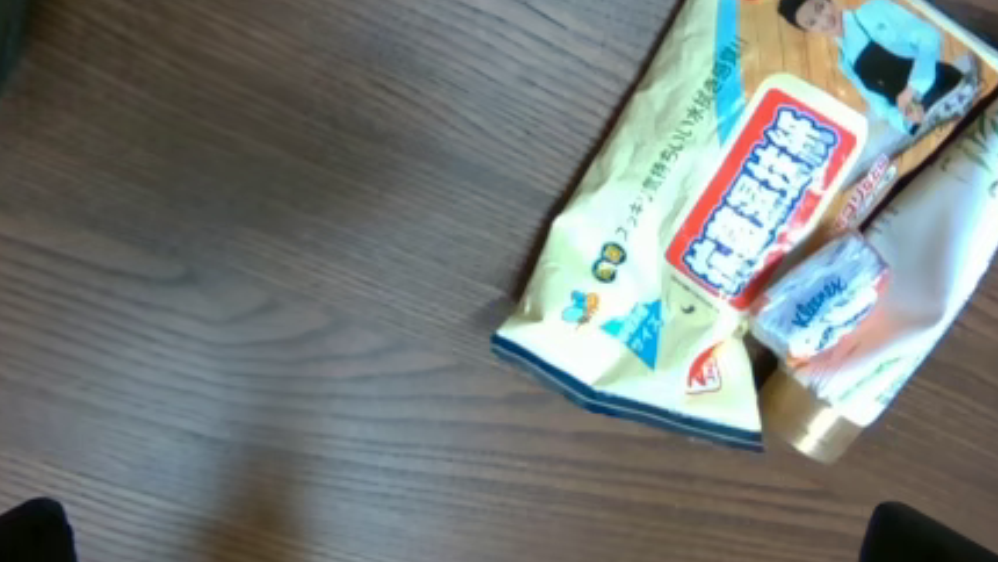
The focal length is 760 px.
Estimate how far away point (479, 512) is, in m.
0.395
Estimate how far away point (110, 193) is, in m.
0.321
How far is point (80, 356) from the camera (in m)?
0.343
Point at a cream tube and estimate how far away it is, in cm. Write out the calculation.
Position in the image: (941, 228)
Opposite edges: (891, 204), (987, 266)
Size in pixels = √((987 - 891)² + (266 - 204)²) = 114 px
Actual size ≈ 4.9 cm
Distance = focal length · actual size / size in pixels = 760 · 4.9 / 114 = 32.7 cm
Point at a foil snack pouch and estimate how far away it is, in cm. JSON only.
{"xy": [811, 87], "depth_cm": 32.2}
